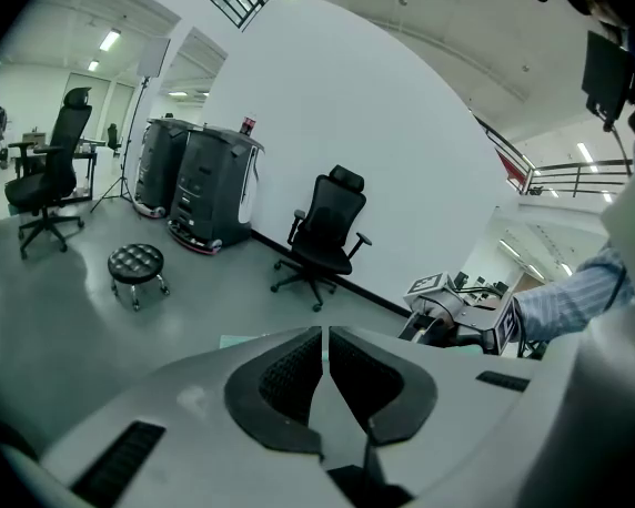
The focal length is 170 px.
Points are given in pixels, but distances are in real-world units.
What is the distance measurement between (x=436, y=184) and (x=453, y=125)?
2.167 feet

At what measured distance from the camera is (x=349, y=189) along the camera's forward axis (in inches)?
58.82

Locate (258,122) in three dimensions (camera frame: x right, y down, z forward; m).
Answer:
(-0.668, -1.450, 1.498)

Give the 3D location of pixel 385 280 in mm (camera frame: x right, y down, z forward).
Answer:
(748, 292, 1756)

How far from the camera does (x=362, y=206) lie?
1.56 meters

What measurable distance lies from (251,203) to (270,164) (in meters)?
0.47

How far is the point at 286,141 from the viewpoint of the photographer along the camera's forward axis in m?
1.51

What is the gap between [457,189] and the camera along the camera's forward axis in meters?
1.30

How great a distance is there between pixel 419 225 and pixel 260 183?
1742 mm

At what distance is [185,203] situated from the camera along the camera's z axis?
3.891 feet

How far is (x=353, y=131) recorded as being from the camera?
1.36 m

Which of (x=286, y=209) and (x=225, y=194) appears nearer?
(x=225, y=194)

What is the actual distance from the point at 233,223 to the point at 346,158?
4.159 ft

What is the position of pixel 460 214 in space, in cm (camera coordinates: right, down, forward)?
(145.8, -38.9, 137.1)

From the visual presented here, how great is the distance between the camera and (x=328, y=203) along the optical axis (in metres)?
1.53

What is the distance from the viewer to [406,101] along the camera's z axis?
113.5 centimetres

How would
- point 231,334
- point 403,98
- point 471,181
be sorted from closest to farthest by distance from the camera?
1. point 231,334
2. point 403,98
3. point 471,181

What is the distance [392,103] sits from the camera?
1.18m

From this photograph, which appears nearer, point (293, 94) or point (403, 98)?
point (403, 98)

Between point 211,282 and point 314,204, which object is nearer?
point 211,282

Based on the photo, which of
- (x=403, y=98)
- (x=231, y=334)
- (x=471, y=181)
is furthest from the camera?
(x=471, y=181)

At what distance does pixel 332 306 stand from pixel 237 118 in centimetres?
236.2

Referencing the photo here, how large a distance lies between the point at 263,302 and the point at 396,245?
4.459ft
